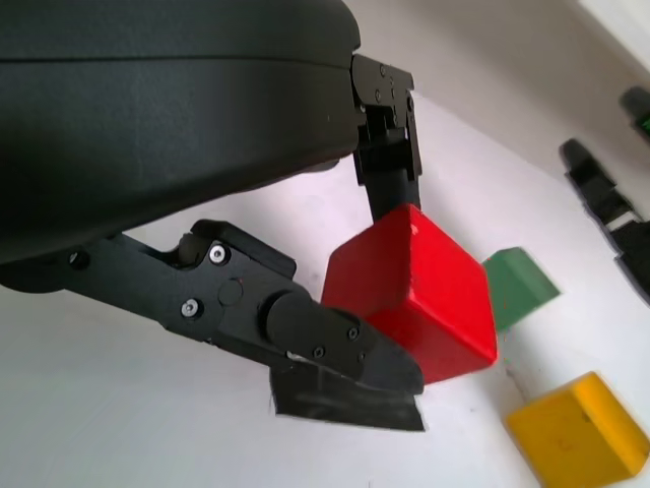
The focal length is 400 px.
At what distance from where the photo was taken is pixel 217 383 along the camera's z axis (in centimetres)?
15.3

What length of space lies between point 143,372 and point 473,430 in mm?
168

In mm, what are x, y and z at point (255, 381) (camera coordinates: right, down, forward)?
(-28, 57, 162)

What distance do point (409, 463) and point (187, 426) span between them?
10.0 cm

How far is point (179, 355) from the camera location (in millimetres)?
151

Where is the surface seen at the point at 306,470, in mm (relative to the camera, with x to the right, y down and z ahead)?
(-7, 88, 151)

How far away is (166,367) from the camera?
5.75 inches

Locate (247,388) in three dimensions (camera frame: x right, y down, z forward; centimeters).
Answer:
(-3.1, 5.9, 15.8)

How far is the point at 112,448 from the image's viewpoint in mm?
123

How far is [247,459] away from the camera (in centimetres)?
14.2

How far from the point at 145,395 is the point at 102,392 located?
1.4 centimetres

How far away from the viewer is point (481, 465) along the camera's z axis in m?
0.20

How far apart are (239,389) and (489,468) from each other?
13.6cm

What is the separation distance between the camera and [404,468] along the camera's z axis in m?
0.17

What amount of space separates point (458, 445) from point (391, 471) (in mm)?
48

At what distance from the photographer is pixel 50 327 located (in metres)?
0.13

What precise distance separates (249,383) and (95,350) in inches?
2.26

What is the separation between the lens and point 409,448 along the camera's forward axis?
182 mm
